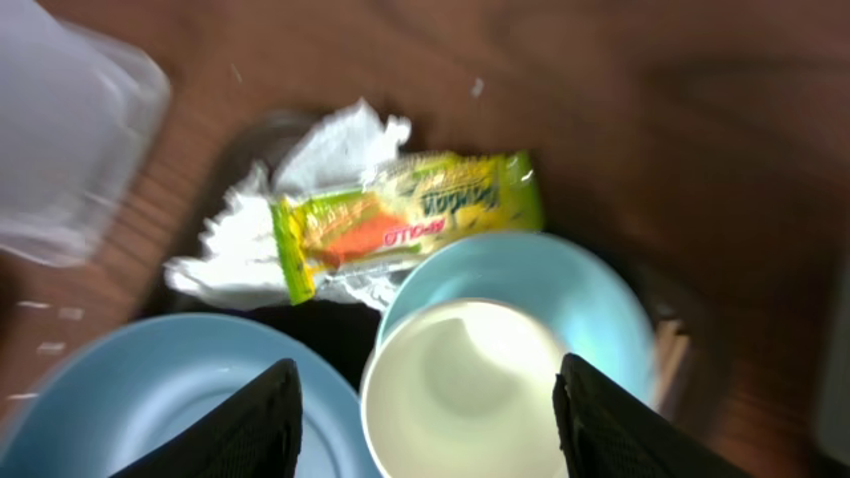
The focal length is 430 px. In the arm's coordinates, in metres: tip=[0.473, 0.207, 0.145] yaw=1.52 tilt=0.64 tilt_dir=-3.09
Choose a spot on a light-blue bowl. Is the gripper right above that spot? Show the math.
Light-blue bowl: pixel (523, 270)
Where the gripper would land: (433, 370)
Offset right in the image ≈ 0.041 m
Offset up in the image ≈ 0.042 m
Image right, in the arm's axes = (cos(yaw), sin(yaw)) = (cos(1.52), sin(1.52)) = (0.051, 0.999)
Image up, in the arm's axes = (-sin(yaw), cos(yaw)) = (-0.999, 0.051)
Move = offset right × image right + offset up × image up = 0.041 × (0.051, 0.999) + 0.042 × (-0.999, 0.051) = (-0.040, 0.043) m
Target = tip + move = (0.473, 0.207) + (-0.040, 0.043) = (0.433, 0.250) m
Distance to move = √((-0.040)² + 0.043²) = 0.059 m
Lined up (within 0.02 m)? 0.059 ≥ 0.02, so no
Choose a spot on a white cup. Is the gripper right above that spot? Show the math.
White cup: pixel (465, 365)
Where the gripper would land: (433, 370)
Offset right in the image ≈ 0.011 m
Offset up in the image ≈ 0.002 m
Image right, in the arm's axes = (cos(yaw), sin(yaw)) = (cos(1.52), sin(1.52)) = (0.051, 0.999)
Image up, in the arm's axes = (-sin(yaw), cos(yaw)) = (-0.999, 0.051)
Move = offset right × image right + offset up × image up = 0.011 × (0.051, 0.999) + 0.002 × (-0.999, 0.051) = (-0.001, 0.011) m
Target = tip + move = (0.473, 0.207) + (-0.001, 0.011) = (0.472, 0.218) m
Distance to move = √((-0.001)² + 0.011²) = 0.011 m
Lined up (within 0.02 m)? 0.011 < 0.02, so yes
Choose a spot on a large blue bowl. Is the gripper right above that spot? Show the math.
Large blue bowl: pixel (137, 387)
Where the gripper would land: (433, 370)
Offset right in the image ≈ -0.157 m
Offset up in the image ≈ -0.018 m
Image right, in the arm's axes = (cos(yaw), sin(yaw)) = (cos(1.52), sin(1.52)) = (0.051, 0.999)
Image up, in the arm's axes = (-sin(yaw), cos(yaw)) = (-0.999, 0.051)
Move = offset right × image right + offset up × image up = -0.157 × (0.051, 0.999) + (-0.018) × (-0.999, 0.051) = (0.010, -0.158) m
Target = tip + move = (0.473, 0.207) + (0.010, -0.158) = (0.483, 0.049) m
Distance to move = √(0.010² + (-0.158)²) = 0.158 m
Lined up (within 0.02 m)? 0.158 ≥ 0.02, so no
